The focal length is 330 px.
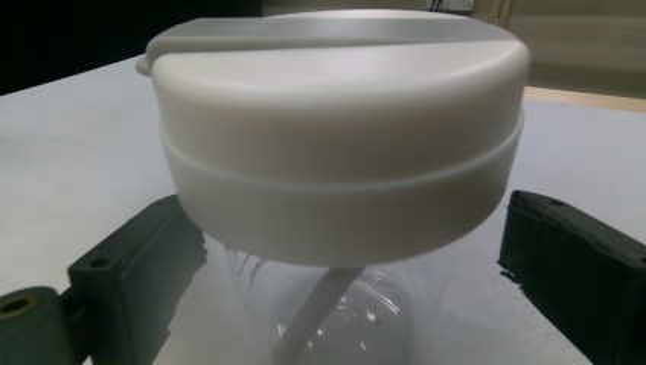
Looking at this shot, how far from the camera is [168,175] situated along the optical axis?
25.4 centimetres

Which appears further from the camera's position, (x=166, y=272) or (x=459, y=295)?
(x=459, y=295)

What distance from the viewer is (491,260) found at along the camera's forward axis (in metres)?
0.181

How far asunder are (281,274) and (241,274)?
0.83 inches

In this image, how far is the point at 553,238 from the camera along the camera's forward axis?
0.241 ft

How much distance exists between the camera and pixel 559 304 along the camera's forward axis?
73mm

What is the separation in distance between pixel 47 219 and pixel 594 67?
1595 millimetres

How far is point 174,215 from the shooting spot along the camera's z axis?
0.073 metres

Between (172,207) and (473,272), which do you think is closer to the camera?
(172,207)

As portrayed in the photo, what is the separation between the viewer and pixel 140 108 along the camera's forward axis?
14.45 inches

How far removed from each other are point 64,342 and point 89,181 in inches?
9.38

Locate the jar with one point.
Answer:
[335,303]

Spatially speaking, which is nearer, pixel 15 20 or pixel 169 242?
pixel 169 242

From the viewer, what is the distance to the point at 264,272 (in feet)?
0.578

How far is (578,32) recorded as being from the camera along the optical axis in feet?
3.845

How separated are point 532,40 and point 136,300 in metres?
1.550

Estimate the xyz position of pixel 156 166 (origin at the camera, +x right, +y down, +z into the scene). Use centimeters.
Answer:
(-13.4, -1.3, 26.6)

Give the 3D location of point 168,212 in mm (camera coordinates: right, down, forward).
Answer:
(-34, 7, 73)
